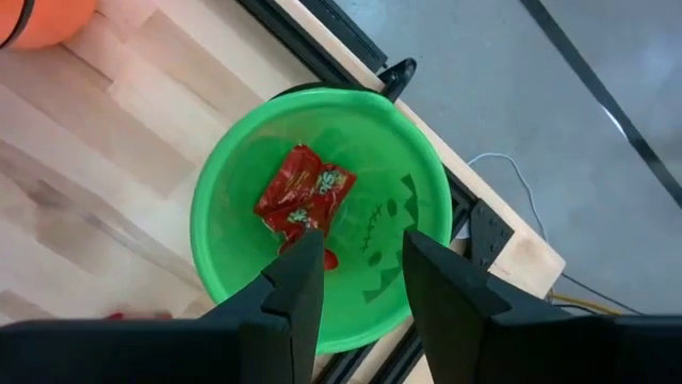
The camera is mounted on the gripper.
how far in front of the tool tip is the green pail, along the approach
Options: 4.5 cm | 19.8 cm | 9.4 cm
19.8 cm
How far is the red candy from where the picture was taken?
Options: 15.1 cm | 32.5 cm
32.5 cm
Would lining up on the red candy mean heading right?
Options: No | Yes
No
